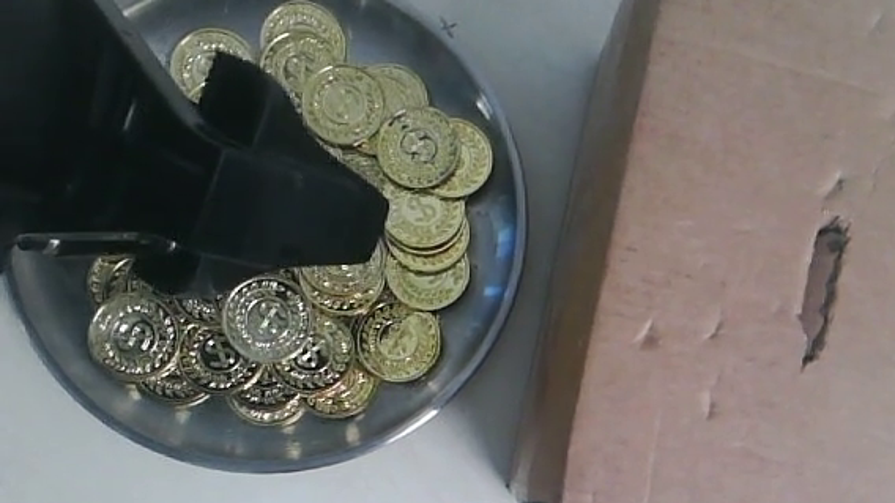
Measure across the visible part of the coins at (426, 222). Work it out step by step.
Real span ≈ 2.2 cm
Edge pixels: (424, 248), (429, 195)
Span in the image = √((429 - 424)² + (248 - 195)²) = 53 px
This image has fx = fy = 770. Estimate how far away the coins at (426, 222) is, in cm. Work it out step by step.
Depth = focal length · real span / span in the image = 770 · 2.2 / 53 = 32.0 cm
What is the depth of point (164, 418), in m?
0.308
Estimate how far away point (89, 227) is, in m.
0.169
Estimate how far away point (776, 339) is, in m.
0.231
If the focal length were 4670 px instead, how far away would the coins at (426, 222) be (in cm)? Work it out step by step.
Depth = focal length · real span / span in the image = 4670 · 2.2 / 53 = 193.8 cm
